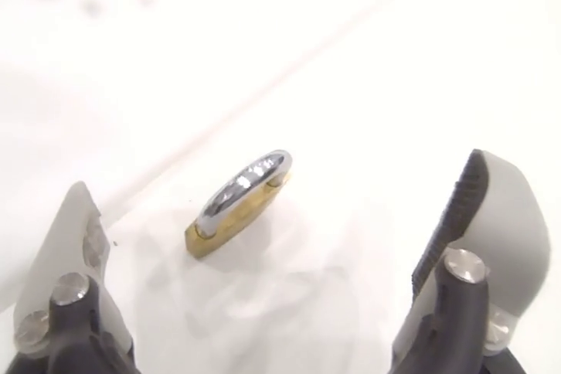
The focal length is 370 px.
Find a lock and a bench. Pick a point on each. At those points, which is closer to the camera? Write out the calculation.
Lock: pixel (241, 204), depth: about 13.4 cm
Bench: pixel (485, 9), depth: about 24.5 cm
Depths: 13.4 < 24.5
Closer: lock
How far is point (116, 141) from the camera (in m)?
0.164
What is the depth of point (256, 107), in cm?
18.3
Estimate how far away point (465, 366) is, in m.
0.065
